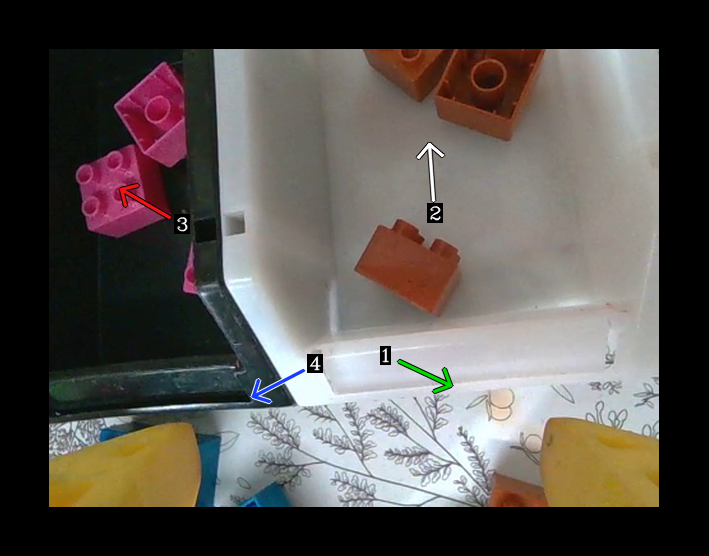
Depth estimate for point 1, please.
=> approx. 16.6 cm
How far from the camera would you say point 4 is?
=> approx. 18.2 cm
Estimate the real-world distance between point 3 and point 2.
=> approx. 13.8 cm
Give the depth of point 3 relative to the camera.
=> approx. 22.1 cm
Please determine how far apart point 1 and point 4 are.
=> approx. 7.0 cm
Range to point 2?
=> approx. 20.8 cm
